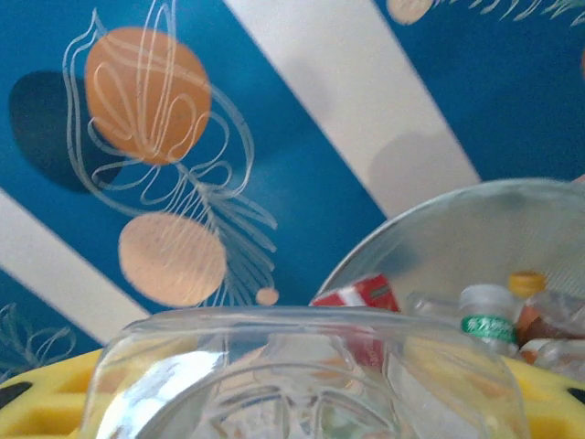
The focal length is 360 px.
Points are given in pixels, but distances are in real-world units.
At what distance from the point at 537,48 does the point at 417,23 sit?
0.14 metres

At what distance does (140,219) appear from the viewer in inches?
20.54

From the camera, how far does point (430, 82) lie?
1.362 feet

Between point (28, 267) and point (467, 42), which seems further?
point (28, 267)

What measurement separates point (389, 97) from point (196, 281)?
1.274 ft

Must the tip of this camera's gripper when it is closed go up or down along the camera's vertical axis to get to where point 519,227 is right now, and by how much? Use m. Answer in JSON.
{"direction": "up", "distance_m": 0.027}

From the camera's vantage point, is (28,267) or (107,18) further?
(28,267)

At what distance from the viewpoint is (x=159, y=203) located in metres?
0.51

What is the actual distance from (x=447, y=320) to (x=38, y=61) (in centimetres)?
53.8

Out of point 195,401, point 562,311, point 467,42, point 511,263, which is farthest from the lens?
point 467,42

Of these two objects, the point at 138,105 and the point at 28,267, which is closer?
the point at 138,105

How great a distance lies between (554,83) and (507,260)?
224mm

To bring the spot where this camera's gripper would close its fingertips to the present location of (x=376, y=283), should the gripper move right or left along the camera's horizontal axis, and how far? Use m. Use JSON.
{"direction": "right", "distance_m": 0.071}

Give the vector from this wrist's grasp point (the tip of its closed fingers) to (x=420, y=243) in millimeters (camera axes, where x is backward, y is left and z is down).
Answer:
(-279, -134, -8)

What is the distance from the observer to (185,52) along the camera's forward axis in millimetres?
416

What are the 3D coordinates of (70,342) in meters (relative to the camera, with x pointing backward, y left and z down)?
(-0.650, 0.402, 0.225)

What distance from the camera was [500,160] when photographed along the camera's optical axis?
0.45 meters

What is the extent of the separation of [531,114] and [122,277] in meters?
0.62

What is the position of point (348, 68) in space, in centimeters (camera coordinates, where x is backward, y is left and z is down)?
(-41.3, -6.7, -17.5)

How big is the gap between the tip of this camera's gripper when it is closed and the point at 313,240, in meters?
0.43

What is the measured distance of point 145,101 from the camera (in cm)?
44.4

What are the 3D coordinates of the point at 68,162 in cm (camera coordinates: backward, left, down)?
(-48.7, 30.5, -7.8)

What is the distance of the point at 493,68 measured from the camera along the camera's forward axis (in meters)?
0.40

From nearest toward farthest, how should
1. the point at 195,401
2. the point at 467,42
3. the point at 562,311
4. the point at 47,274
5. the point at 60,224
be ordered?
the point at 195,401 → the point at 562,311 → the point at 467,42 → the point at 60,224 → the point at 47,274

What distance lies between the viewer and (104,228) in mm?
533

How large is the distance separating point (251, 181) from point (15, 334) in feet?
1.79

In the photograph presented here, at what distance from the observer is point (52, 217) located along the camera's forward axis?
1.734 ft
